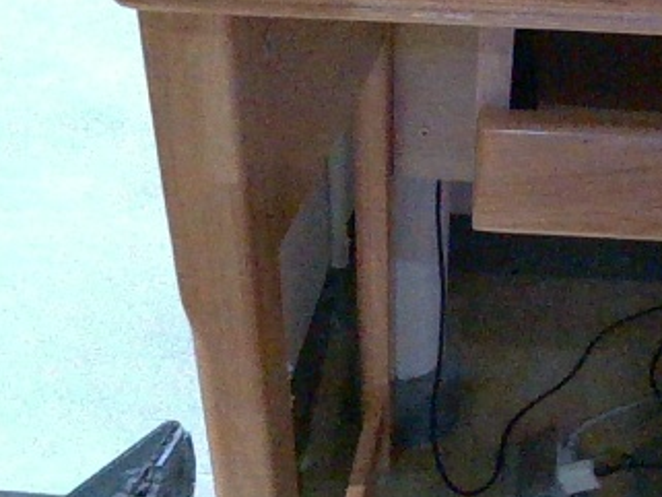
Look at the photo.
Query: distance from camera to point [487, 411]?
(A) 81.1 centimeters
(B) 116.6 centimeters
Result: (B)
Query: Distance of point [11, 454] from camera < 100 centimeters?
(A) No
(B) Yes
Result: (B)
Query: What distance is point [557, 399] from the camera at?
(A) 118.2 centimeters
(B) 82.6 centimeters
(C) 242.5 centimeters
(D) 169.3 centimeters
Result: (A)
